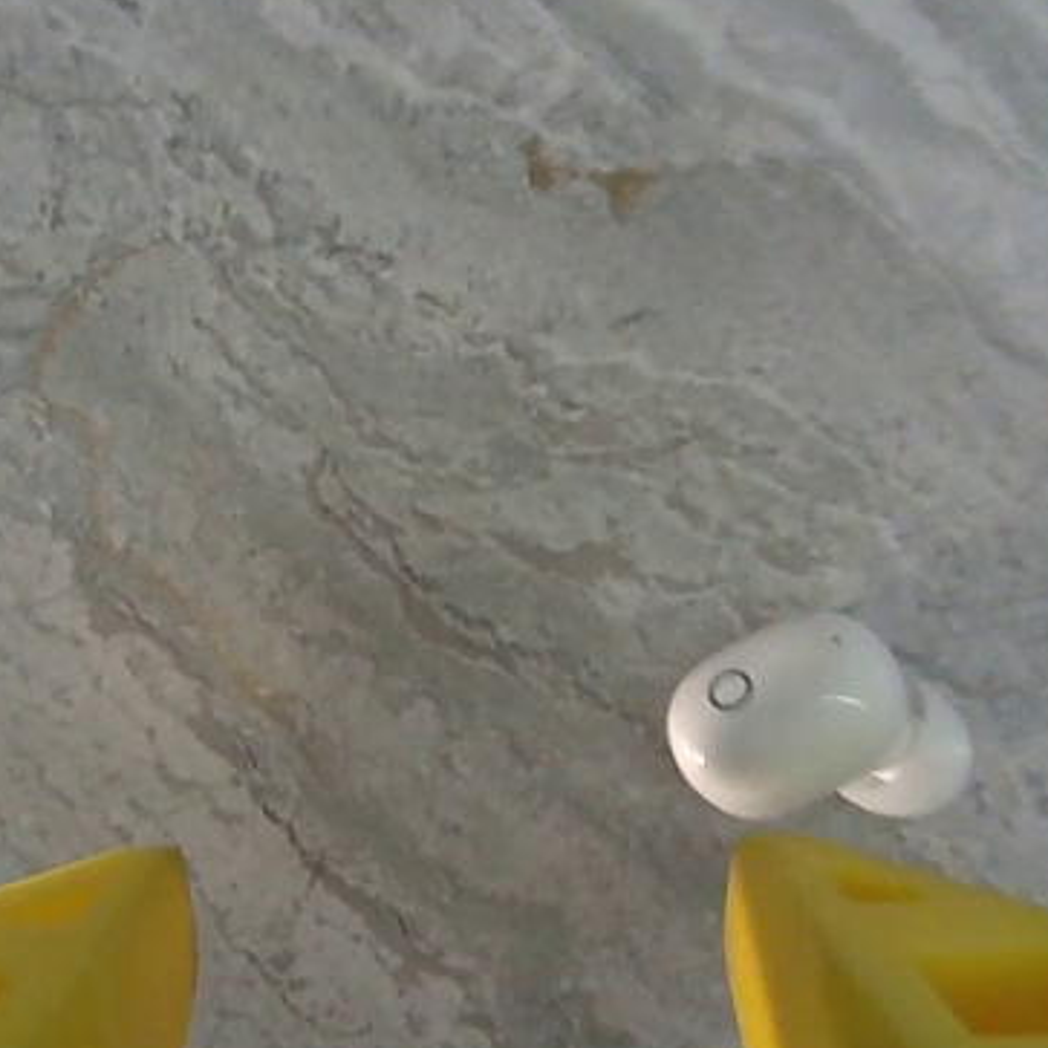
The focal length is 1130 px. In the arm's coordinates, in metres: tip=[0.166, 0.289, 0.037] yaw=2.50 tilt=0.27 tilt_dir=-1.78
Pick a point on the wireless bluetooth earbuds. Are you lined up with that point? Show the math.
Wireless bluetooth earbuds: at (806, 717)
Spot straight below the gripper: (484, 770)
Gap right in the image ≈ 0.031 m
Gap up in the image ≈ 0.011 m
Image right, in the arm's axes = (cos(yaw), sin(yaw)) = (cos(2.50), sin(2.50)) = (-0.801, 0.598)
Image up, in the arm's axes = (-sin(yaw), cos(yaw)) = (-0.598, -0.801)
Move = gap right * image right + gap up * image up = 0.031 * (-0.801, 0.598) + 0.011 * (-0.598, -0.801) = (-0.031, 0.010) m
Goal = tip + move = (0.166, 0.289) + (-0.031, 0.010) = (0.135, 0.299) m
Distance to move = sqrt((-0.031)^2 + 0.010^2) = 0.033 m
Lined up (within 0.02 m)? 0.033 >= 0.02, so no
